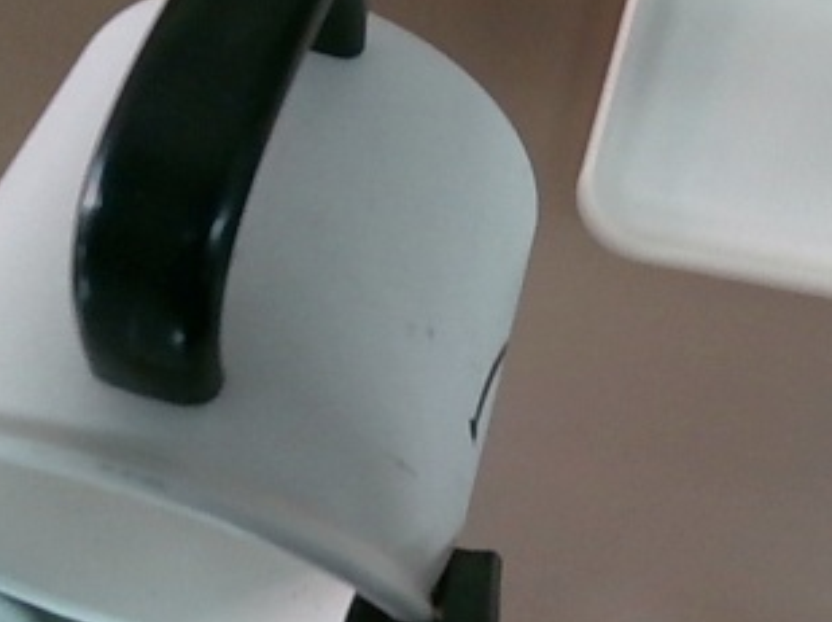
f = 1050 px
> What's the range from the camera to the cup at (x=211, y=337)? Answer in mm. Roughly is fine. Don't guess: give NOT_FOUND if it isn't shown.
about 114 mm
